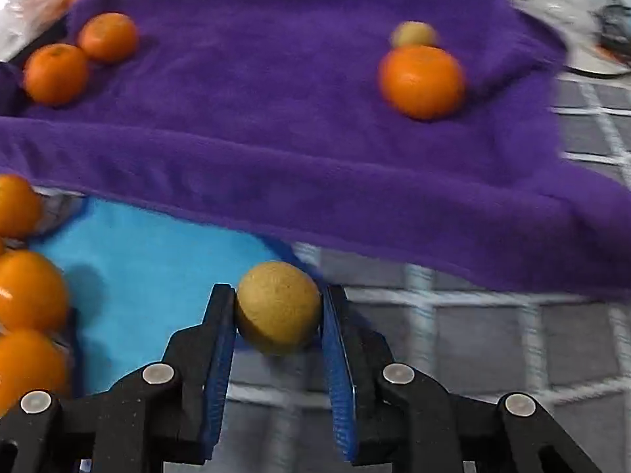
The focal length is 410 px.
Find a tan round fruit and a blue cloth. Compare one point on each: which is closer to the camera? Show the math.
Tan round fruit: at (278, 315), depth ≈ 10.6 cm
Blue cloth: at (152, 266), depth ≈ 15.5 cm
Depths: 10.6 < 15.5
Closer: tan round fruit
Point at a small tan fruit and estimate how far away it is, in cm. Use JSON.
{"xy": [413, 33], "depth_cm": 21.2}
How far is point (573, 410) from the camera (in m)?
0.095
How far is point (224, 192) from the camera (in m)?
0.150
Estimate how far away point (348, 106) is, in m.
0.198
